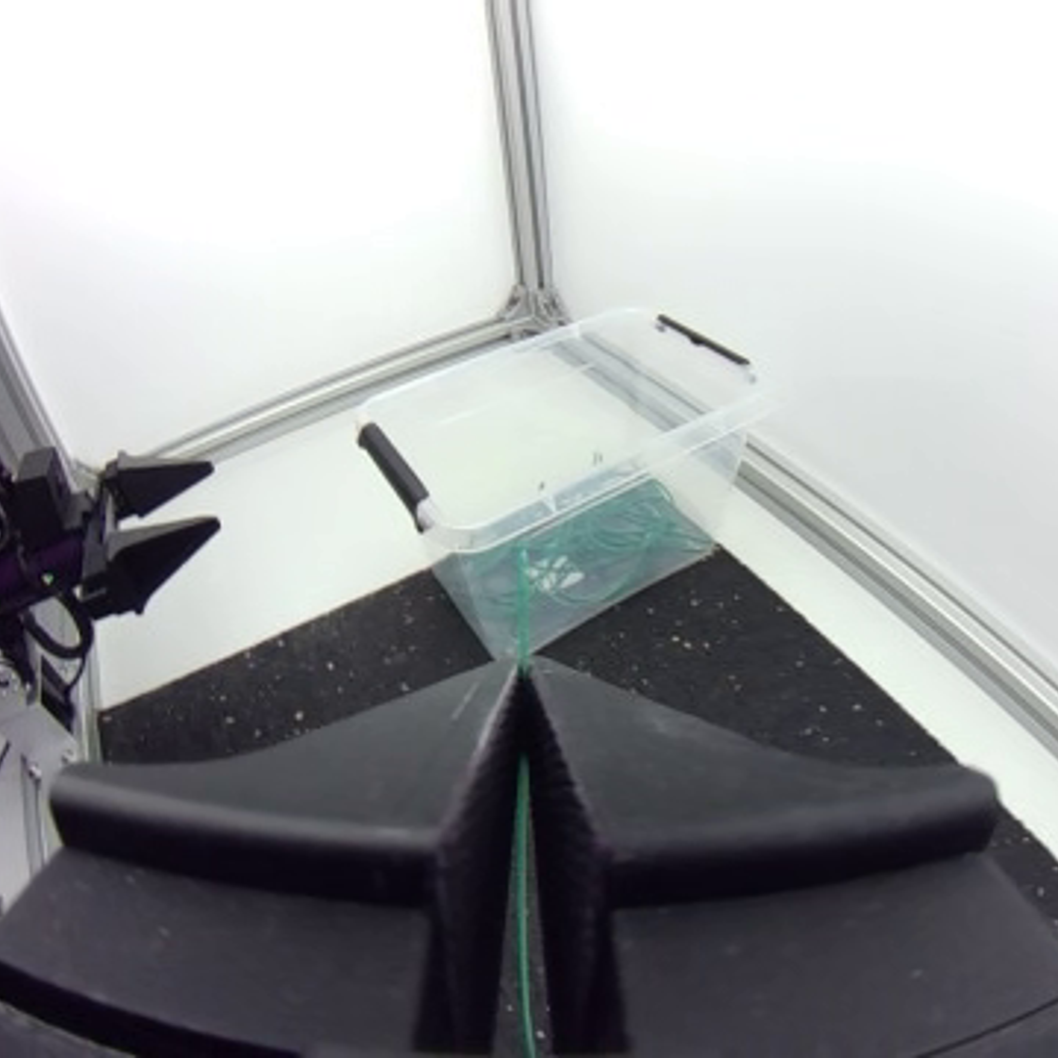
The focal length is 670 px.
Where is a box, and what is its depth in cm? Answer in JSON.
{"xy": [553, 454], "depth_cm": 63.2}
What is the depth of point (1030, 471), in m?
0.406
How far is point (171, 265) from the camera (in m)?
0.688
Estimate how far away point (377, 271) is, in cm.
83.5
